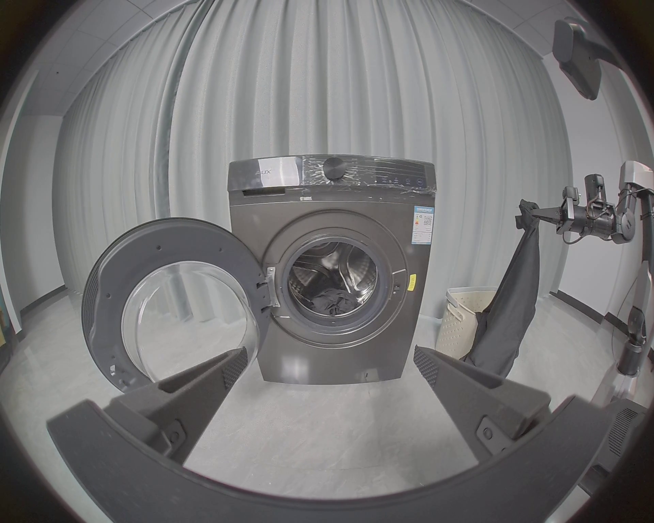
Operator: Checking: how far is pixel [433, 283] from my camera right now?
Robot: 1030 mm
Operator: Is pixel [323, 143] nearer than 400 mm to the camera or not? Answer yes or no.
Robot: No
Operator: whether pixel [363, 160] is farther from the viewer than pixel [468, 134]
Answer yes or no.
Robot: No
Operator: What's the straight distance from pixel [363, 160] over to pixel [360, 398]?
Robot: 847 mm
